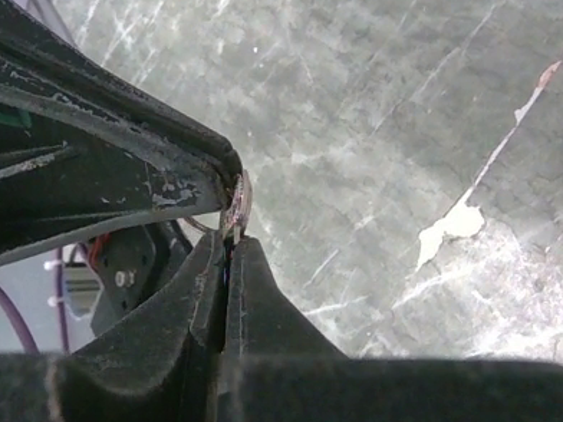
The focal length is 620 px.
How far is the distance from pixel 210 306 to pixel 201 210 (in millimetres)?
56

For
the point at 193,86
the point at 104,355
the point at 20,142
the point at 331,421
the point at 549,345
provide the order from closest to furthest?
the point at 331,421 → the point at 104,355 → the point at 20,142 → the point at 549,345 → the point at 193,86

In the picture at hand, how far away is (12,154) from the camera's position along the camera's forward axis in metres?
0.149

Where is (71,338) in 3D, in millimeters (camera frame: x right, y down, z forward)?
(-167, 100, 492)

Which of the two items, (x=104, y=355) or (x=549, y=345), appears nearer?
(x=104, y=355)

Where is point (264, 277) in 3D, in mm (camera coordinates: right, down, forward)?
(-3, 12, 114)

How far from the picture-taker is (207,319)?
0.093 m

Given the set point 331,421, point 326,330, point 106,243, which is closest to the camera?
point 331,421

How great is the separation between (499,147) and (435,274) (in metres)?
0.052

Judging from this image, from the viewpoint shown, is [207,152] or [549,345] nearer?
[207,152]

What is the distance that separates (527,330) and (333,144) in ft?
0.371

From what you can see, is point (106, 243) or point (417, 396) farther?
point (106, 243)

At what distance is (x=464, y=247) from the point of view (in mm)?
226

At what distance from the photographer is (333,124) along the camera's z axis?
27.8 centimetres

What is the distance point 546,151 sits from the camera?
203 mm

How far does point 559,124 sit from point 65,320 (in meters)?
0.417

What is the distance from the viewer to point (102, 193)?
15.4cm

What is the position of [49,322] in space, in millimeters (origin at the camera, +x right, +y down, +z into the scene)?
(-199, 95, 531)

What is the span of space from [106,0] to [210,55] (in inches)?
6.78

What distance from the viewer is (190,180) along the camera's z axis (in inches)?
5.79

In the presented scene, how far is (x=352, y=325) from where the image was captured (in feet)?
0.874

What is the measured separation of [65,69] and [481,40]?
0.148m

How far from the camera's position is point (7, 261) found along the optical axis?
0.161 metres
